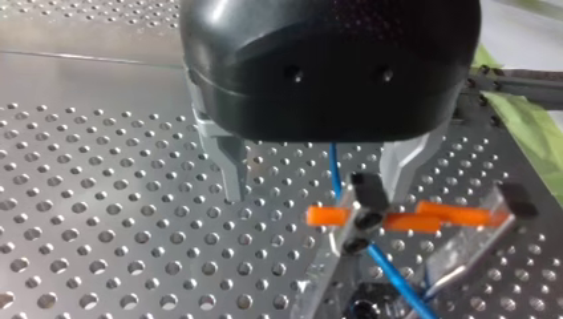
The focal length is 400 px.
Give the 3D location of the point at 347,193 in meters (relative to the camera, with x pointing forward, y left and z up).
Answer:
(0.066, -0.010, -0.003)

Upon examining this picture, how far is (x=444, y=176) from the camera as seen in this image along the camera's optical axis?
1.036ft

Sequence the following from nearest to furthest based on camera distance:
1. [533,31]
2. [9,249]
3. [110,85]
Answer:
[9,249]
[110,85]
[533,31]

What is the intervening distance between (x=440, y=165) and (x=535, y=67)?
0.245 meters

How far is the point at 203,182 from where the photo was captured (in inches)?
10.80

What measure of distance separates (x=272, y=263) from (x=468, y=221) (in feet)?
0.589

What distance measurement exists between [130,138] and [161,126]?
25 millimetres

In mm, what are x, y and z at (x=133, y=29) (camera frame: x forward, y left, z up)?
(390, 147, 137)

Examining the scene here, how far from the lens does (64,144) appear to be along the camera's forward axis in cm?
27.9

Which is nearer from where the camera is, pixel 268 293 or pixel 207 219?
pixel 268 293

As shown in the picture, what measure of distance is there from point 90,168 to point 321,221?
244mm

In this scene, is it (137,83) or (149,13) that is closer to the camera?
(137,83)

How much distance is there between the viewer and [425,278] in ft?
0.288

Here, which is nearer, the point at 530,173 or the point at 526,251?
the point at 526,251

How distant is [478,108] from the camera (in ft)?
1.276

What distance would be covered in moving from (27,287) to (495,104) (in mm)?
407

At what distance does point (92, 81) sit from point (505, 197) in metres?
0.334

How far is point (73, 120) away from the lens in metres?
0.296

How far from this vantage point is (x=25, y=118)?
0.290 metres

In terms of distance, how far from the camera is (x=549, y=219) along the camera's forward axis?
301mm

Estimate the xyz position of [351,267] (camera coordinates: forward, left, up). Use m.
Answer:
(0.074, -0.012, -0.017)

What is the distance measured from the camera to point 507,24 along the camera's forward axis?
538 mm

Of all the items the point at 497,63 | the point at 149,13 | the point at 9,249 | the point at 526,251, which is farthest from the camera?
the point at 497,63
